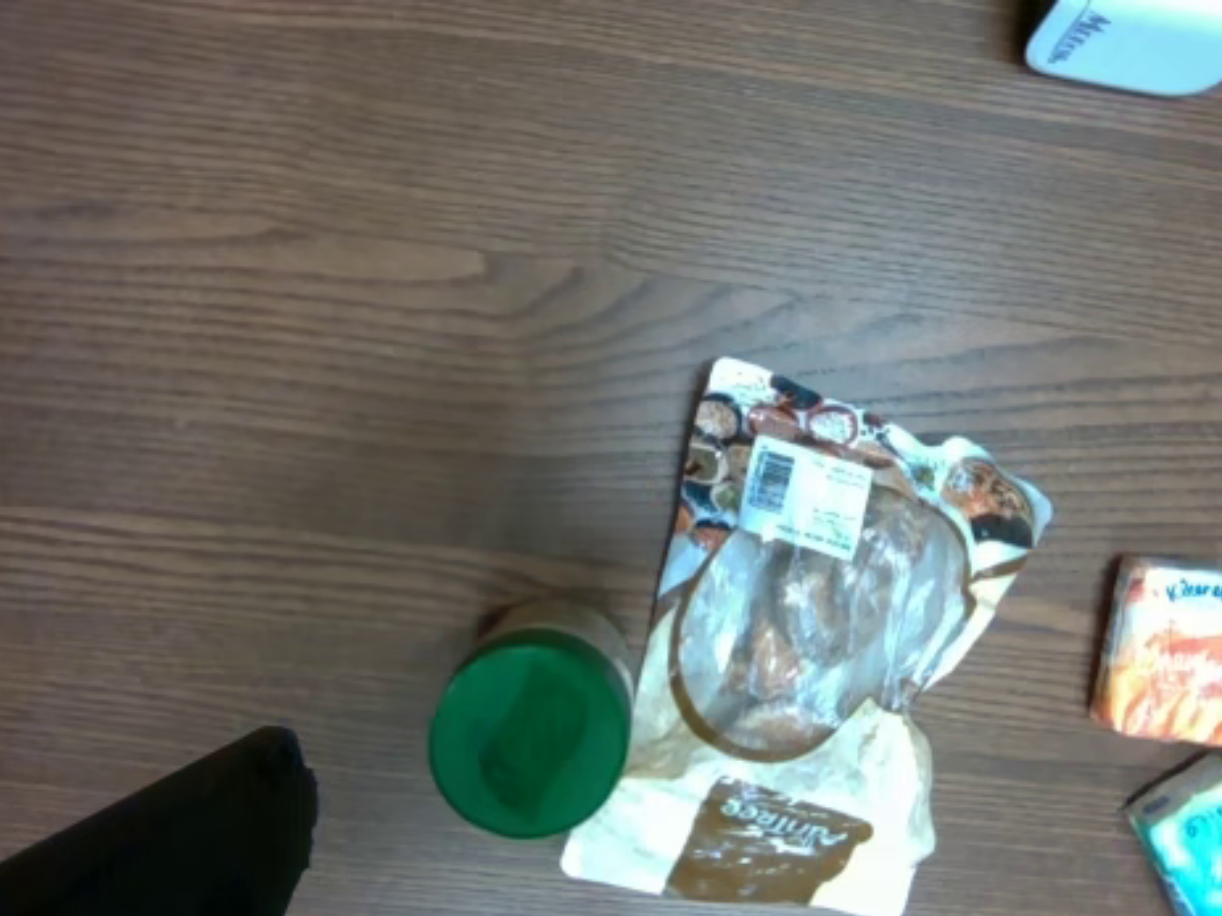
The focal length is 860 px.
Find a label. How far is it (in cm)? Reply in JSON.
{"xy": [803, 492], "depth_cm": 34.0}
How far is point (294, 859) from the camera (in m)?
0.095
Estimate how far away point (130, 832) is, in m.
0.074
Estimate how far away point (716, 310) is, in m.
0.365
